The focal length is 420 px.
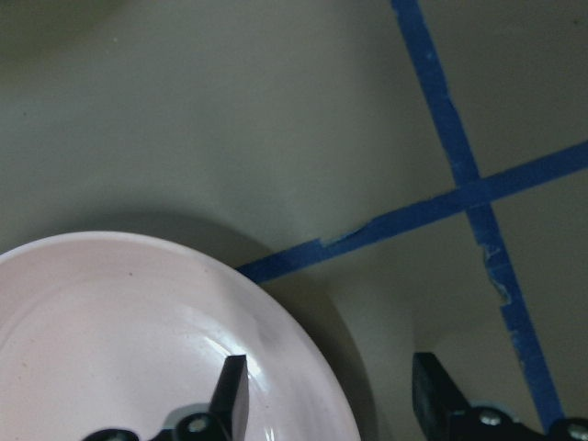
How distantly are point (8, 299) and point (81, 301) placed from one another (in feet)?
0.100

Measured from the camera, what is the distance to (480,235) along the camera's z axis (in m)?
0.175

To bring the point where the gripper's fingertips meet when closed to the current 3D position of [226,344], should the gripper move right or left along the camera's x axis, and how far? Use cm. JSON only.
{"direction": "left", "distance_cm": 4.2}

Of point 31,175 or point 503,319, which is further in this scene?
point 31,175

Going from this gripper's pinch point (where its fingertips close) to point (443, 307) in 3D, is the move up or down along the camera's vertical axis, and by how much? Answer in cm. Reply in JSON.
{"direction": "up", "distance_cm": 2.1}

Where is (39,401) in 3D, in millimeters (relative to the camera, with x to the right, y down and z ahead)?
(-124, 87, 203)

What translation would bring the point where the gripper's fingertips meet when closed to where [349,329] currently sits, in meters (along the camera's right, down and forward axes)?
(0.011, -0.010, 0.026)

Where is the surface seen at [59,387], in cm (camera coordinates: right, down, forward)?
(-11.3, 7.9, 20.0)

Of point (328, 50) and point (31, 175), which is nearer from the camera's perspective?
point (328, 50)

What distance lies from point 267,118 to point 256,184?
0.094ft

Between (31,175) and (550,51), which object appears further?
(31,175)

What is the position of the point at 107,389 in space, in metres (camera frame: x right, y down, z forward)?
(-0.089, 0.079, 0.196)

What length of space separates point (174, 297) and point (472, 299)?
12.5cm

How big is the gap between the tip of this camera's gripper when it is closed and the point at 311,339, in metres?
0.030

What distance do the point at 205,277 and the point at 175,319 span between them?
0.026m

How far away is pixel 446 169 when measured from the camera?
0.175 m

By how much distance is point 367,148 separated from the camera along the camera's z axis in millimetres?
178

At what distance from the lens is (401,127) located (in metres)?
0.175

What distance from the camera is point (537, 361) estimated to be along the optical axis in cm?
17.8

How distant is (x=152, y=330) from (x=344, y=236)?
0.093m

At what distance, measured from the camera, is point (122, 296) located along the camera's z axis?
182 millimetres

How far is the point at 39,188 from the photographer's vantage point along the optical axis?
20.0cm

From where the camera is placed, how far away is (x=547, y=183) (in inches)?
6.70

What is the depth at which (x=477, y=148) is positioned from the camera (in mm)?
172

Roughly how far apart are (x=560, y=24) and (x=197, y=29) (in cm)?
14.7
